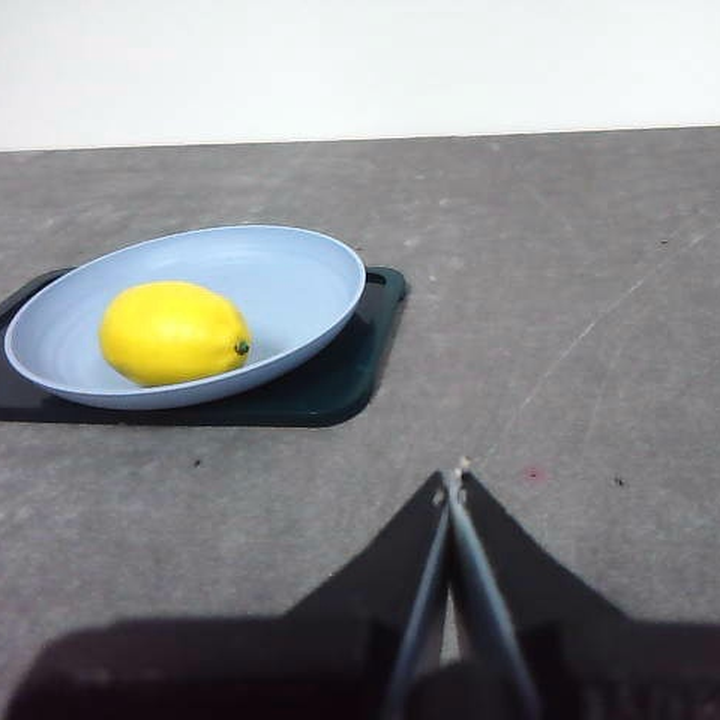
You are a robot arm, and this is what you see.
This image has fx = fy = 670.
[request] how wide would u say the lemon is
Roughly is fine. Tell me briefly.
[reply] 7 cm wide.
[request] From this vantage point, how far off is the lemon? Roughly is fine. Tell me briefly.
[reply] Roughly 33 cm.
[request] For this image, determine the depth of the plate. Roughly is fine. Tell me briefly.
[reply] 44 cm from the camera.
